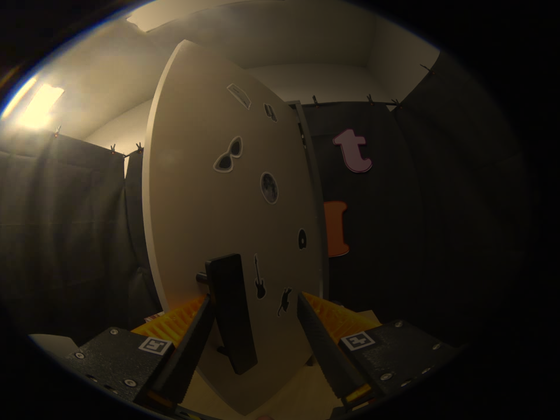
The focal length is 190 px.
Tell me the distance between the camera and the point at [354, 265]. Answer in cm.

~89.4cm.

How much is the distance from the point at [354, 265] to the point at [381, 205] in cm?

~38.1cm.

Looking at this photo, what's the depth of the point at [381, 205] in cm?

~89.6cm.

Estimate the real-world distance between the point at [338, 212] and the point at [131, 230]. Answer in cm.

~126.8cm.

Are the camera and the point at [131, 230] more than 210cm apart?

No.

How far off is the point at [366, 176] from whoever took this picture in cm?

~91.9cm.

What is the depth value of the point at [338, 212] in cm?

~92.3cm.

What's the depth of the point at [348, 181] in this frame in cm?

~93.3cm.

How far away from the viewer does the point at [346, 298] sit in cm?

~88.2cm.

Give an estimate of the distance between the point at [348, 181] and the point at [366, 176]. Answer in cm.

~10.9cm.

